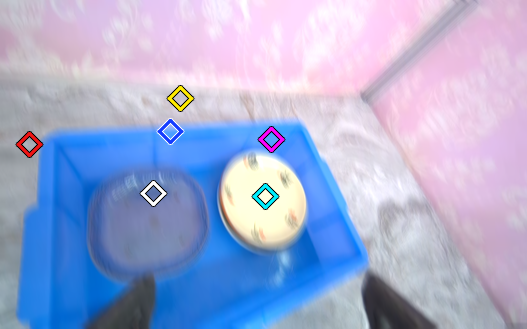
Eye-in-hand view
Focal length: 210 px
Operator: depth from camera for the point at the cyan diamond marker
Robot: 14.6 in
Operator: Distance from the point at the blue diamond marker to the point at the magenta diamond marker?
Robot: 7.0 in
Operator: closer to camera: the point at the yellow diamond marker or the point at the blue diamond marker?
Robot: The point at the blue diamond marker
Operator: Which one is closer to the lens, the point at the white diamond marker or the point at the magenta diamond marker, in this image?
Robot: The point at the white diamond marker
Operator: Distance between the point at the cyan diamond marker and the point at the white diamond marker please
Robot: 6.9 in
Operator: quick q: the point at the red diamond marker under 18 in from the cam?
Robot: Yes
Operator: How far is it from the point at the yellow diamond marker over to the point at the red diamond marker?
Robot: 9.3 in
